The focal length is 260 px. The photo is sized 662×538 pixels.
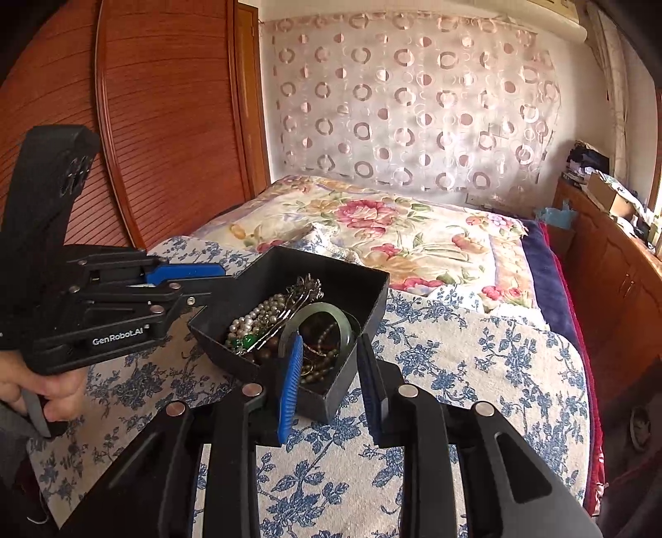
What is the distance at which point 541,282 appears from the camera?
0.689 m

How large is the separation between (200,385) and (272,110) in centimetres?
231.7

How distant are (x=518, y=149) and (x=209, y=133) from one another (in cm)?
196.0

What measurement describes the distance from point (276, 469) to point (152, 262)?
17.1 cm

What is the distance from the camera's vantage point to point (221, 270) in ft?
0.577

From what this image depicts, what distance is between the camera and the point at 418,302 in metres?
0.267

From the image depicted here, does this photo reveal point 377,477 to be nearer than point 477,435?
No

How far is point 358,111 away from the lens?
5.376ft

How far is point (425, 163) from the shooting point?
170.2cm

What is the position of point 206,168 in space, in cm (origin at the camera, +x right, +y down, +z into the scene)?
(-56.8, -51.1, 100.2)

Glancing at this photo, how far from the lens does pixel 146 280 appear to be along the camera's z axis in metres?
0.138

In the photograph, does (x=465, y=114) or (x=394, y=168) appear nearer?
(x=465, y=114)

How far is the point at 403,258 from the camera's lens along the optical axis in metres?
0.816

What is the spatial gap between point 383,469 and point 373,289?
0.152 meters

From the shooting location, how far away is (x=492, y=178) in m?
1.513

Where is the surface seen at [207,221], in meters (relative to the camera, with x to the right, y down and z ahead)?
(-0.587, -0.279, 1.105)

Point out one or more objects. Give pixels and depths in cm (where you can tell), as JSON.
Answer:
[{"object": "pearl string", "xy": [253, 316]}, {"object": "curtain", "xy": [414, 103], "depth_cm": 144.6}]
